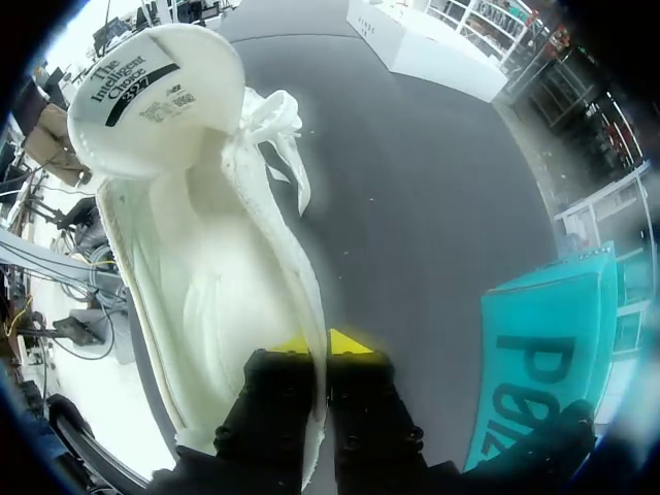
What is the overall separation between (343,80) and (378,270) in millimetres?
287

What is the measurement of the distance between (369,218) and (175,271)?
19.7 centimetres

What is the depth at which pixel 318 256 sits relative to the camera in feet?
0.64

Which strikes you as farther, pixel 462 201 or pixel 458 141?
pixel 458 141

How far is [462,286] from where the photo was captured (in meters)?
0.20

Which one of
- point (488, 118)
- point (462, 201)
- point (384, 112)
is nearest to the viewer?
point (462, 201)

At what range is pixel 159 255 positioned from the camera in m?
0.17

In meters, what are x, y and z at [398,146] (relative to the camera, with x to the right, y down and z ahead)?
(0.092, -0.126, 0.235)

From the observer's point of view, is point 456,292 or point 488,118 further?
point 488,118

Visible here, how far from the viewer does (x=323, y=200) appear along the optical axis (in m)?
0.21

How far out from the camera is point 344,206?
0.686 ft

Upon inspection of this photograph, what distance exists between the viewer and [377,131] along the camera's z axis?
23.8cm

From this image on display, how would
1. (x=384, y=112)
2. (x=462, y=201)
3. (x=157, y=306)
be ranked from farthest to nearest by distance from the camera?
(x=384, y=112), (x=462, y=201), (x=157, y=306)

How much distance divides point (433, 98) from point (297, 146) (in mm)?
275

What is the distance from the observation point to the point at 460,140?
0.842 ft

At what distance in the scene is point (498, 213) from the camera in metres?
0.23

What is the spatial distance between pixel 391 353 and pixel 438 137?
0.28 meters

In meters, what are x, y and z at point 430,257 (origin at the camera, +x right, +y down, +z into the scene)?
(0.110, 0.007, 0.206)

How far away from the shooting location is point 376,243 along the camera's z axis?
8.01 inches

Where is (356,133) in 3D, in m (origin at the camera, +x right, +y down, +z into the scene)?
(0.039, -0.140, 0.233)

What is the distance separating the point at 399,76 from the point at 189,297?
45.6cm

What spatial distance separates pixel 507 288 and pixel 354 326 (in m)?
0.19

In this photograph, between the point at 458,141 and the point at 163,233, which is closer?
the point at 163,233
